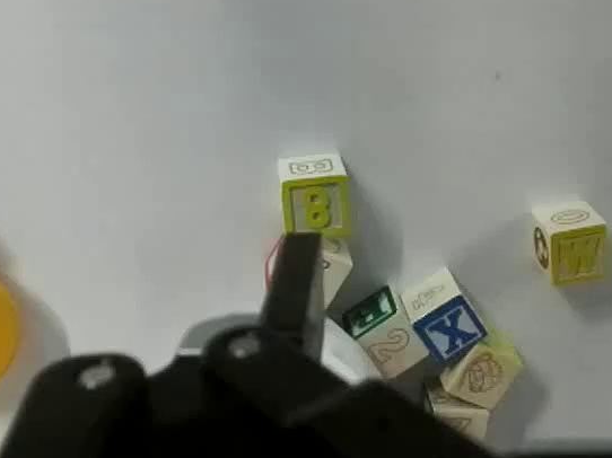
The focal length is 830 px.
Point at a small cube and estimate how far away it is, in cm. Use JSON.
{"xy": [570, 228], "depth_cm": 40.6}
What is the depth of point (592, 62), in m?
0.401
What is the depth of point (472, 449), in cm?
8.8
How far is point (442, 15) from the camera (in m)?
0.382
